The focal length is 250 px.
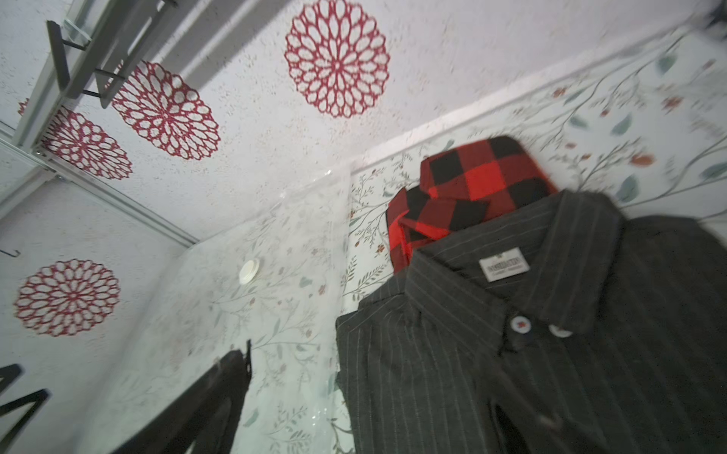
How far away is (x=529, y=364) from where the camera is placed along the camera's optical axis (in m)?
0.17

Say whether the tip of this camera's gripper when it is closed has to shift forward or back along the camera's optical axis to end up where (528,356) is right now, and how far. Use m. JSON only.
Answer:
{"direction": "forward", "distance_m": 0.075}

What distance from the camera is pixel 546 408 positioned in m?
0.07

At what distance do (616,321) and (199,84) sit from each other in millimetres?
623

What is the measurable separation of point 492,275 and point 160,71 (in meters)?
0.60

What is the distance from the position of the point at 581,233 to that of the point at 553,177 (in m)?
0.12

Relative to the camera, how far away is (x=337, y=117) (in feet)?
1.59

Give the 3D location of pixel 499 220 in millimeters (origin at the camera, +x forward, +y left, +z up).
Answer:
(241, -132, 2)

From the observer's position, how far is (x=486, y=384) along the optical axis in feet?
0.28

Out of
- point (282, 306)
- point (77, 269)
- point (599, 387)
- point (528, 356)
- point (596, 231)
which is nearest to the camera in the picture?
point (599, 387)

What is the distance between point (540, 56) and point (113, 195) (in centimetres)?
103.4

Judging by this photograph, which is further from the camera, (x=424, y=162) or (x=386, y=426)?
(x=424, y=162)

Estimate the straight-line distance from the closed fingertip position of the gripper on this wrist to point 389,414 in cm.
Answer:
15.6

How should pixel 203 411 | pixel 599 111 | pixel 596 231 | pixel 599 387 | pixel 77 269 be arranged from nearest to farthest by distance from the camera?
pixel 203 411 < pixel 599 387 < pixel 596 231 < pixel 599 111 < pixel 77 269

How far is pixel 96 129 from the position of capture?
56.6cm

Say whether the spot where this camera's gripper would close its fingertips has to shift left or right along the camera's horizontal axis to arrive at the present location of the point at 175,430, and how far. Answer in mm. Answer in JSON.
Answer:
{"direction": "left", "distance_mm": 45}

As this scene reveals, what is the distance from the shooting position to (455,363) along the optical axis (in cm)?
19.8

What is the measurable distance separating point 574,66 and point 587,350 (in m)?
0.39

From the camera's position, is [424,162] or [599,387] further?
[424,162]

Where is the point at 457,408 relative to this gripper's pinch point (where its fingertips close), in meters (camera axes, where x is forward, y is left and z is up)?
(0.085, -0.069, -0.073)

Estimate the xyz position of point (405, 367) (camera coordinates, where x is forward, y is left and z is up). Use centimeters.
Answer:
(22.3, -4.0, -11.9)

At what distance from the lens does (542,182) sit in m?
0.26

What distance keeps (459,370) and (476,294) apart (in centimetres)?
5.7

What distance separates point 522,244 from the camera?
0.22m

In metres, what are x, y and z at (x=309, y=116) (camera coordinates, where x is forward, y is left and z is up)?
(0.491, 0.097, 0.191)

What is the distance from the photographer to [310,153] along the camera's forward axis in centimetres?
55.5
